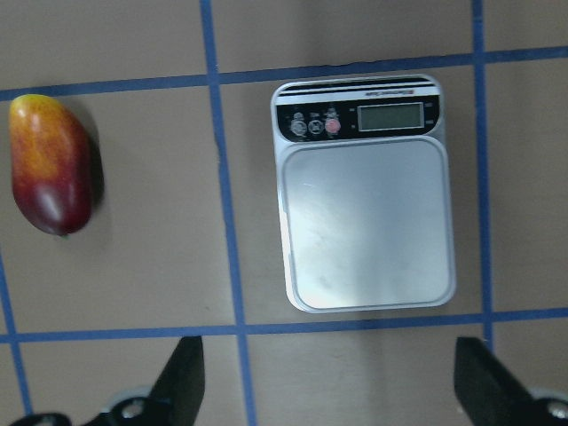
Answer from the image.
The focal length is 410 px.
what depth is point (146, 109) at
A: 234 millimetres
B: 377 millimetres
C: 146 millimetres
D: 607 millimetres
B
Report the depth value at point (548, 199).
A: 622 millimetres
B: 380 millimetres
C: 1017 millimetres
B
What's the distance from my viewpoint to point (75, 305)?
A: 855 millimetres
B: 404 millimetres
B
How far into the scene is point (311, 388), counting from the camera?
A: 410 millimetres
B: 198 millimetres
A
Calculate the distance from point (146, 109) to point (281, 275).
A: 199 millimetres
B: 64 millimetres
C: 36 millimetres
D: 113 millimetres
A
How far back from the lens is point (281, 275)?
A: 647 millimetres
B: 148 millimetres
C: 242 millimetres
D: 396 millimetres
D
